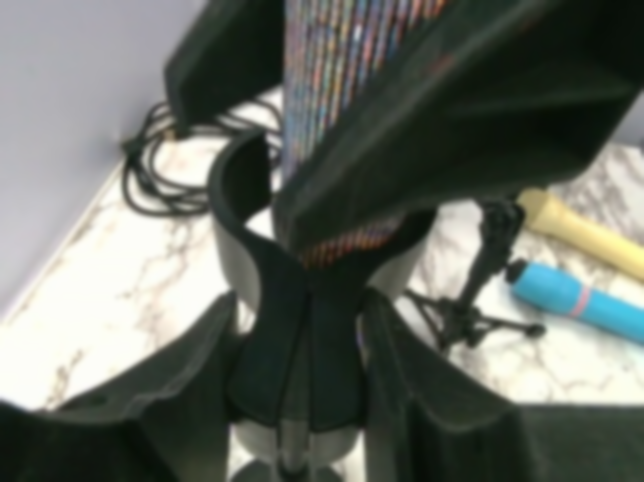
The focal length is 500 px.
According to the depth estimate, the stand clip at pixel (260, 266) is 131 mm from the camera.
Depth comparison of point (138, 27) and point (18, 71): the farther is point (138, 27).
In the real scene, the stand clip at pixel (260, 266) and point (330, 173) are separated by 52 mm, point to point.
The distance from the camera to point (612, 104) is 108 mm.
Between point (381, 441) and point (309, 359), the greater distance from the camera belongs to point (309, 359).
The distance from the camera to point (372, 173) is 89 mm.
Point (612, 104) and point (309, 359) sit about 88 mm from each other.
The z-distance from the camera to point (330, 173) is 85 mm.
